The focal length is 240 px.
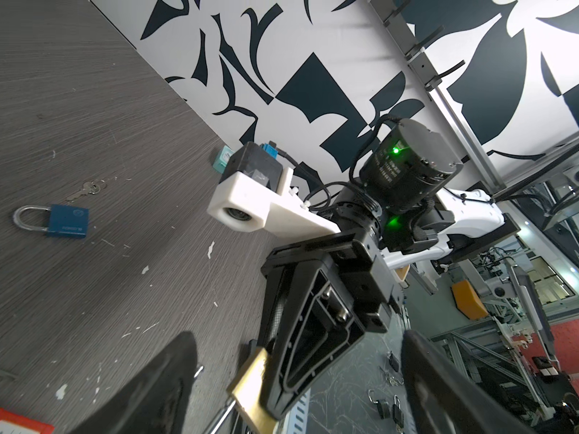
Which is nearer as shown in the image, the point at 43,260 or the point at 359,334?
the point at 359,334

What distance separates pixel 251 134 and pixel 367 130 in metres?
0.312

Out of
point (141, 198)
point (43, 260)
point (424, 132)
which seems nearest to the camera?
point (424, 132)

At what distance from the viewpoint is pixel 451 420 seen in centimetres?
6.6

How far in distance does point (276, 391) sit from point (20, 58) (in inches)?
21.62

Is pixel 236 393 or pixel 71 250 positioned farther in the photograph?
pixel 71 250

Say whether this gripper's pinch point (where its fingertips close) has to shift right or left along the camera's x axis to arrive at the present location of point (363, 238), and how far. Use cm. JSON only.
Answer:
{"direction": "right", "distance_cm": 4.6}

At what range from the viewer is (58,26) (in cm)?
44.0

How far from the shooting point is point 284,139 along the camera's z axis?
666mm

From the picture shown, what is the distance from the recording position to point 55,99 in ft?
1.220

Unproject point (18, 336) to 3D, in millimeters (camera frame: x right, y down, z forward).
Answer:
(-255, 105, 241)

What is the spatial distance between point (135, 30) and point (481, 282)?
1114 mm

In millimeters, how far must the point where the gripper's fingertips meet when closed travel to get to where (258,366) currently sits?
57

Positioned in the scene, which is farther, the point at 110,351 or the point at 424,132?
the point at 110,351

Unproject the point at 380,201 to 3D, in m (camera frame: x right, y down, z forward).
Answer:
(0.079, -0.013, 0.206)

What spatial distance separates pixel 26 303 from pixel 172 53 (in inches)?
23.08

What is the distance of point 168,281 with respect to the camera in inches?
14.25

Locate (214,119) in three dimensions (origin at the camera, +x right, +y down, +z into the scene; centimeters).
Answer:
(-20.9, -25.7, 67.4)

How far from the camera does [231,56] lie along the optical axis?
23.03 inches

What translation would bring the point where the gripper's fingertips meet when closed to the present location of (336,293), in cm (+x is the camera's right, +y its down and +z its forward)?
(3.0, 0.0, 6.7)

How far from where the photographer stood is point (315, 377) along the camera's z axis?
0.502 feet

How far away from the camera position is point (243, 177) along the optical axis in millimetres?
145

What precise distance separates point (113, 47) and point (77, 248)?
43.8 cm

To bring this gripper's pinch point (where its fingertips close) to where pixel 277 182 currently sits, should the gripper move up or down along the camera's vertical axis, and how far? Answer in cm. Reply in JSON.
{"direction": "up", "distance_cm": 6.9}

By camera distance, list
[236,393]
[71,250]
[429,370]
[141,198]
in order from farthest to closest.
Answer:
[141,198] > [71,250] > [236,393] > [429,370]

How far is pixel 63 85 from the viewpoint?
1.283 feet

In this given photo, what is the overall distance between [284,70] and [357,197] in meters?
0.479
